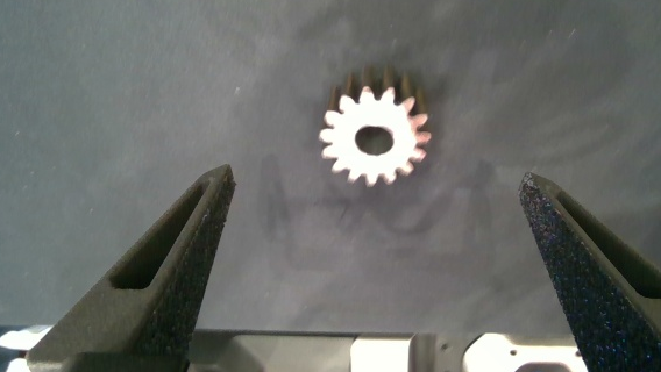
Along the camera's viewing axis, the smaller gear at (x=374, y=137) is 14.9 cm out.
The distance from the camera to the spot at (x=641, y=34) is 13.4 cm.
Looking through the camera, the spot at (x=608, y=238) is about 9.0 cm away.
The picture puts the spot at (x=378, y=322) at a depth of 25.5 cm.
